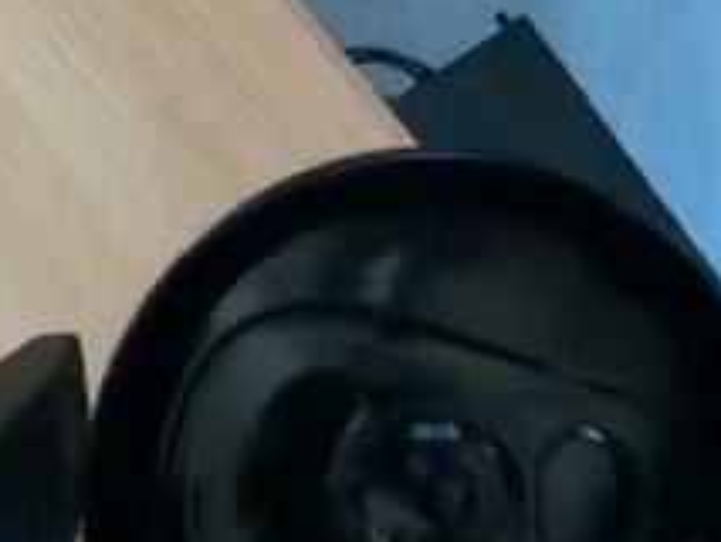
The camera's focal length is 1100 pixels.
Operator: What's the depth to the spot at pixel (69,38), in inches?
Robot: 9.7 in.
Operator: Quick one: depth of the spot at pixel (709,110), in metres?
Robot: 1.213 m.
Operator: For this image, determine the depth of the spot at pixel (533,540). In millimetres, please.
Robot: 86 mm.
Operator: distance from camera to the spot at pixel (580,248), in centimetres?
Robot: 9.2 cm.
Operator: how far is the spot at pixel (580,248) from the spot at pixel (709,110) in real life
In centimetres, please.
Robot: 118.9 cm.
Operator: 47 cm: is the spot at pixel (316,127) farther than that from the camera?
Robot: No.
